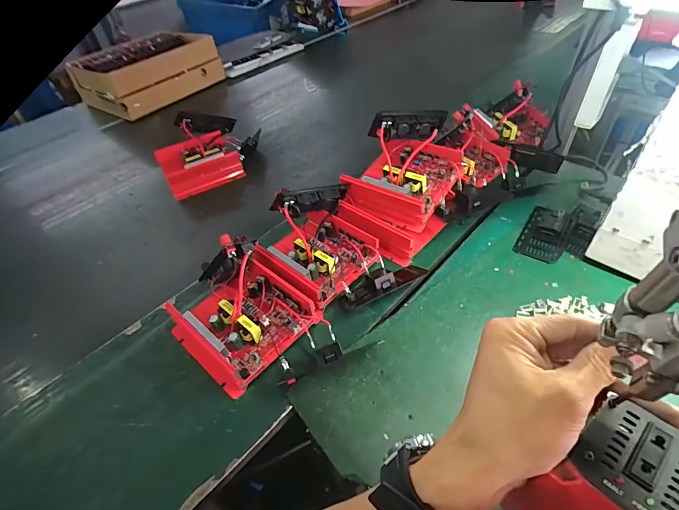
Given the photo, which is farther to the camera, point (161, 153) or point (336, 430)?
point (161, 153)

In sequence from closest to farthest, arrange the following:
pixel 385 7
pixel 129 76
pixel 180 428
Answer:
pixel 180 428 → pixel 129 76 → pixel 385 7

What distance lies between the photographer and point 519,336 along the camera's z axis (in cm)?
24.1

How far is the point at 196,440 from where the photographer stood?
46.0cm

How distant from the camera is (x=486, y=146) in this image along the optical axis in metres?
0.78

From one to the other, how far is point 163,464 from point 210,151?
2.109 feet

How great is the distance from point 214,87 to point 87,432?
3.579ft

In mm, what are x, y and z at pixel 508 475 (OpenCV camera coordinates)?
(95, 124, 214)

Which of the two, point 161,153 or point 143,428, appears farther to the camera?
point 161,153

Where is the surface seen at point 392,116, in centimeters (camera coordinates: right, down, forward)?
(8.9, -23.3, 63.6)

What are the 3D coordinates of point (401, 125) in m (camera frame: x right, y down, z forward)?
(0.107, -0.223, 0.652)

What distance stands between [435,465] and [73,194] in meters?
0.99

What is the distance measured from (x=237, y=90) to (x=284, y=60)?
0.754 ft

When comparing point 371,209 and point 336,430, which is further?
point 371,209

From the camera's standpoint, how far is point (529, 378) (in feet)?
0.72

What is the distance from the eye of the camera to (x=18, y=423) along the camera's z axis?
0.51m

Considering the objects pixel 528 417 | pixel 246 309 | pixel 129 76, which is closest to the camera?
pixel 528 417

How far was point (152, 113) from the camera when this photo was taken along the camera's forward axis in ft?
3.57

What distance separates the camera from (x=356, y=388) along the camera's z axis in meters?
0.49

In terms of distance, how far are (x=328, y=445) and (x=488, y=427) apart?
27.9 centimetres

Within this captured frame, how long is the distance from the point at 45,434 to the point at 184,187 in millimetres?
496

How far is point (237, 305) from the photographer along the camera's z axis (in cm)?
53.2

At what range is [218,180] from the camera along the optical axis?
34.36 inches
